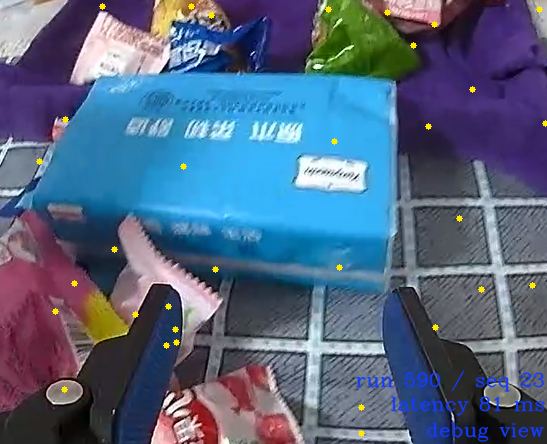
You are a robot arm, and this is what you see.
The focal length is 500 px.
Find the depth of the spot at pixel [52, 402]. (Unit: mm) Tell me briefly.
Close to 75 mm.
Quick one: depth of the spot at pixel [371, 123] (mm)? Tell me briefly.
I'd estimate 203 mm.
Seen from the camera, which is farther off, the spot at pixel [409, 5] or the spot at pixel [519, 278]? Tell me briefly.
The more distant is the spot at pixel [409, 5].
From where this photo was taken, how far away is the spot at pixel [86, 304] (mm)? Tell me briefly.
The camera is 187 mm from the spot at pixel [86, 304].
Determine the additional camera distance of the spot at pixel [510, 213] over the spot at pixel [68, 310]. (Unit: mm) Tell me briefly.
The gap is 57 mm.
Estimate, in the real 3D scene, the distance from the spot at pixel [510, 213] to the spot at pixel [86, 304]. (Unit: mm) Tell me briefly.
About 204 mm.
